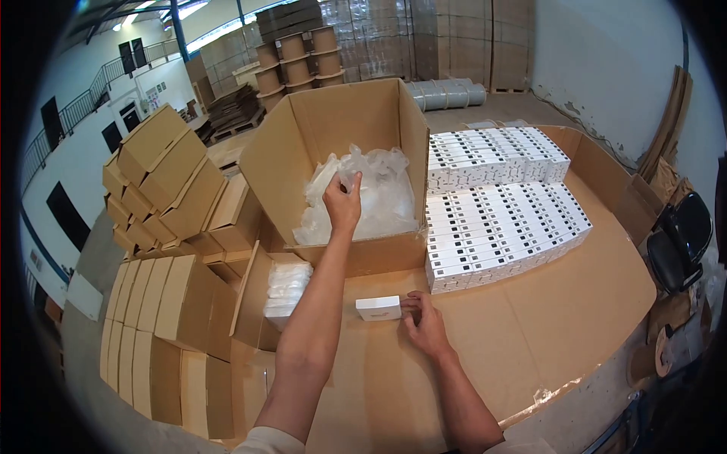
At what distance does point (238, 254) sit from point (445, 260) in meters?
0.523

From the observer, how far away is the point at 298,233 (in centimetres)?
48.9

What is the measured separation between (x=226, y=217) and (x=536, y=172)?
872 mm

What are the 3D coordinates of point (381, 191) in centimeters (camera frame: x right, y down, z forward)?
(0.7, -5.3, 61.6)

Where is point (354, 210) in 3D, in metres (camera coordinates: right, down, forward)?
(-0.046, -0.002, 0.436)

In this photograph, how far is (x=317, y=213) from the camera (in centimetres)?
52.7

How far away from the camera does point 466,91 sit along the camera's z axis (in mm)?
2797

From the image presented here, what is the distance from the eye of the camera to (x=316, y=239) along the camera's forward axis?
1.712 feet

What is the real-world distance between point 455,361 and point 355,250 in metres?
0.312

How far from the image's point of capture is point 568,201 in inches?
21.32

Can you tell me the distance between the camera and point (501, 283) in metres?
0.505

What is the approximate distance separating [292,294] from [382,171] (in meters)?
0.372

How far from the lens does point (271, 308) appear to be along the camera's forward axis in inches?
16.46

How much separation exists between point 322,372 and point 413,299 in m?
0.262

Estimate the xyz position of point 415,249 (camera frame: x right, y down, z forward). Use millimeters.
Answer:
(79, 81, 496)

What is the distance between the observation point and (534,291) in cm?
46.0

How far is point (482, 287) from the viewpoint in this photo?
0.509 meters

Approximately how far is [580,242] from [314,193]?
804 mm
